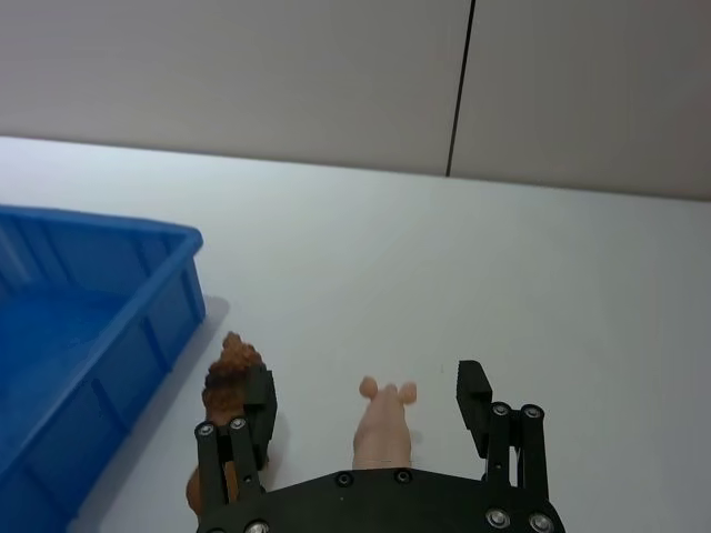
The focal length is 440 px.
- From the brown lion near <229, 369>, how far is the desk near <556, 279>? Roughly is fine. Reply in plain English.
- Just about 29 cm.
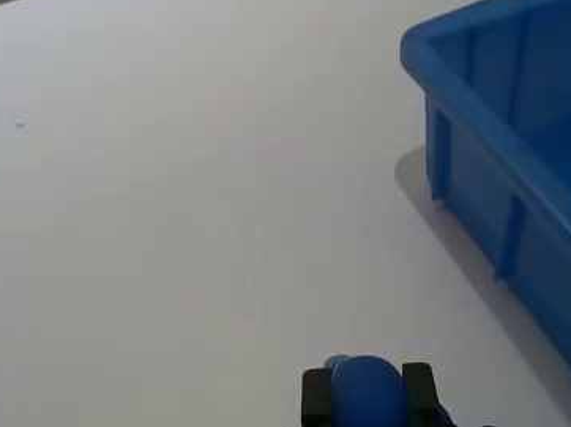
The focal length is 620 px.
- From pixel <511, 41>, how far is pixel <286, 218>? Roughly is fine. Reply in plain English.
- Just about 12 cm.
